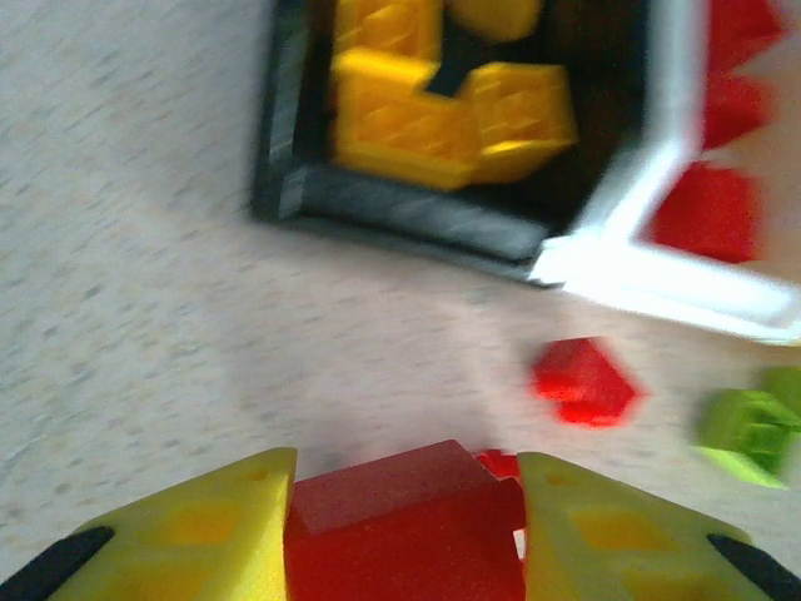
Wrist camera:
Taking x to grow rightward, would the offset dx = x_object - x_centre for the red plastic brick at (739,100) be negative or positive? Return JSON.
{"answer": "positive"}
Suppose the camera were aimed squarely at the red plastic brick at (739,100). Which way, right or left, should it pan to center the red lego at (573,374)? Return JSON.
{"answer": "left"}
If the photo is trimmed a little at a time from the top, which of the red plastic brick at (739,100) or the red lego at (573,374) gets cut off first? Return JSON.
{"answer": "the red plastic brick"}
